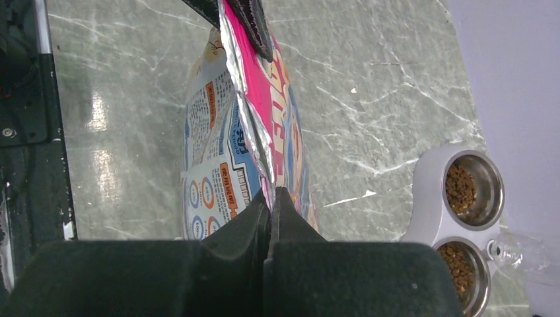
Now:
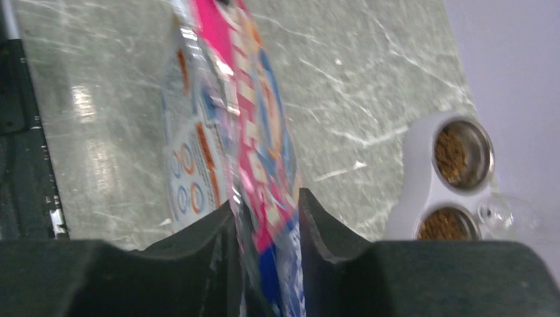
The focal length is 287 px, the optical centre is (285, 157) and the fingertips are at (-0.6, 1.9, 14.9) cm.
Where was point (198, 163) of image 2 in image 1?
[219, 200]
